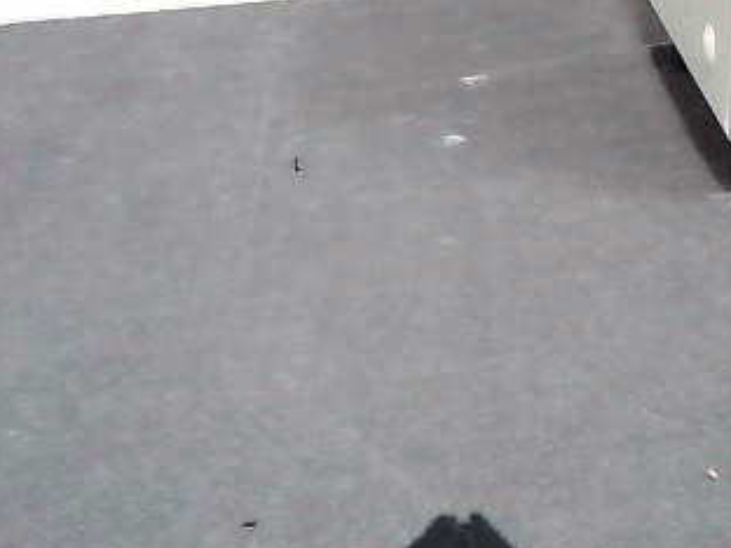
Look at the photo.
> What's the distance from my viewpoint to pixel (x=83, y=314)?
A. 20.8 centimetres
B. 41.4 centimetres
B
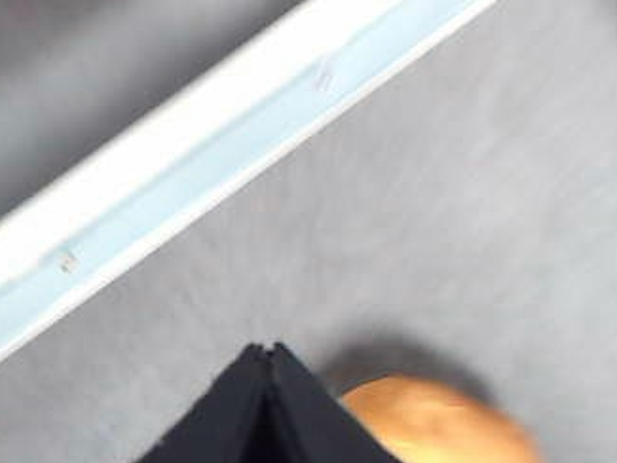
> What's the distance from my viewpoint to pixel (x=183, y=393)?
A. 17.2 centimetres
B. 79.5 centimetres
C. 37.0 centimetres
C
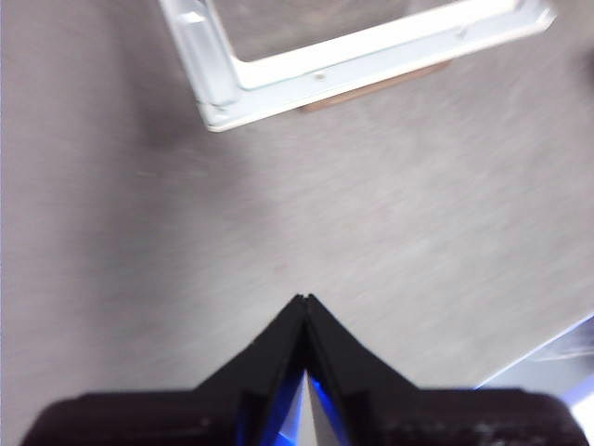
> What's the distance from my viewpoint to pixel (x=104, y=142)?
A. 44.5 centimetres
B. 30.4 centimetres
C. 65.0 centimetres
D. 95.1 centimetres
B
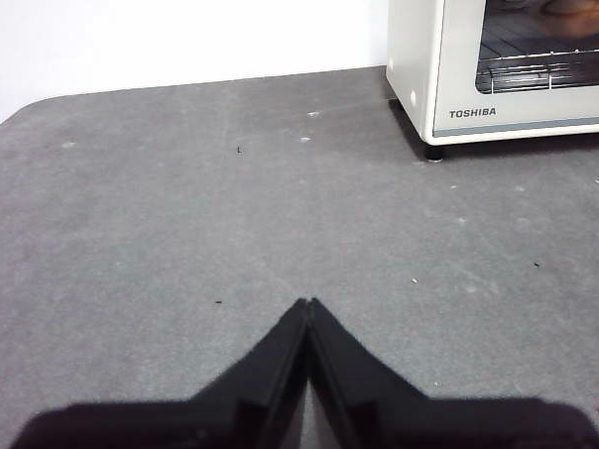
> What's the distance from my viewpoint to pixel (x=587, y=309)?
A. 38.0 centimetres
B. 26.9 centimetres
B
